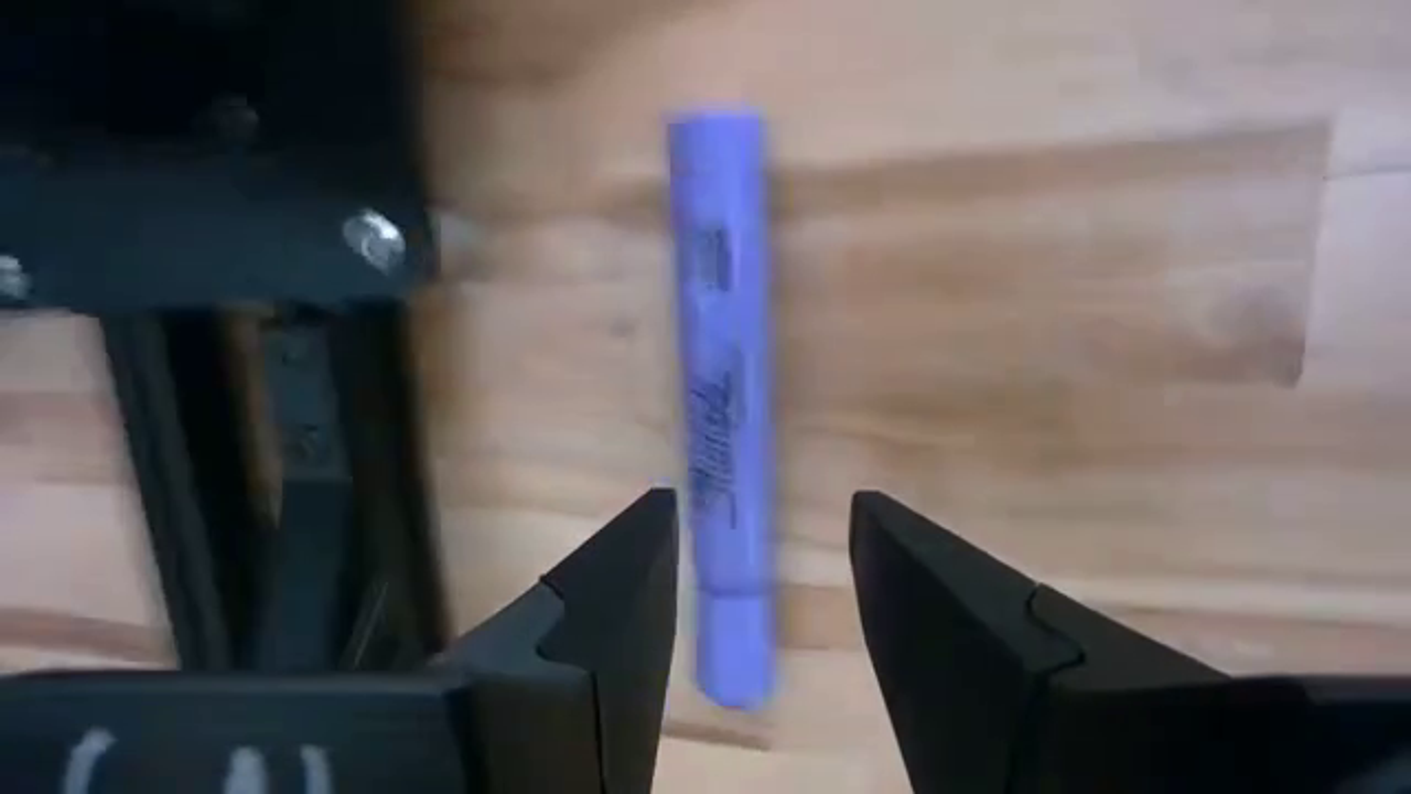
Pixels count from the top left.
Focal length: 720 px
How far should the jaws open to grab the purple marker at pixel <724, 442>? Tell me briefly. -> Probably around 0.017 meters.
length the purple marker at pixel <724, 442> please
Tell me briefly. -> Probably 0.118 meters.
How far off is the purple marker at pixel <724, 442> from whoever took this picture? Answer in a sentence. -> It's roughly 0.138 meters from the lens.
